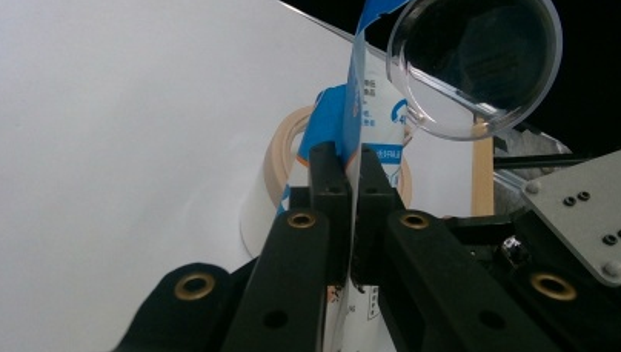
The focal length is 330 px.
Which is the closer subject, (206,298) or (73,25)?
(206,298)

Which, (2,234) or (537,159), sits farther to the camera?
(537,159)

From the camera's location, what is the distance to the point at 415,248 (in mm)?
68

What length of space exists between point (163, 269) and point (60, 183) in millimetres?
84

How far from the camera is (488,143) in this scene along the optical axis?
40.3cm

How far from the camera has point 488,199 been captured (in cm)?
34.7

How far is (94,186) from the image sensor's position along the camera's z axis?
0.704 ft

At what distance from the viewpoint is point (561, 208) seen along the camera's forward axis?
0.486 feet

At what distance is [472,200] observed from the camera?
13.20 inches

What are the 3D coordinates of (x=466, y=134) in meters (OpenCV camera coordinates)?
(0.080, -0.021, 0.170)

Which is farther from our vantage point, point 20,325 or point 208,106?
point 208,106

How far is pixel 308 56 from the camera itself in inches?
13.83

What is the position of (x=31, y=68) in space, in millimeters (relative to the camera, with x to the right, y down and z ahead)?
(-199, -77, 240)

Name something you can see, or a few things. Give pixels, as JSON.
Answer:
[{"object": "pouch", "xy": [357, 140]}]

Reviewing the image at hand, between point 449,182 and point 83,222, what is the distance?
30.8 centimetres

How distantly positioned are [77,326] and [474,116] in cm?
23.6

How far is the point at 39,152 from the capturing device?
214mm

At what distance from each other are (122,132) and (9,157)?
0.063 meters
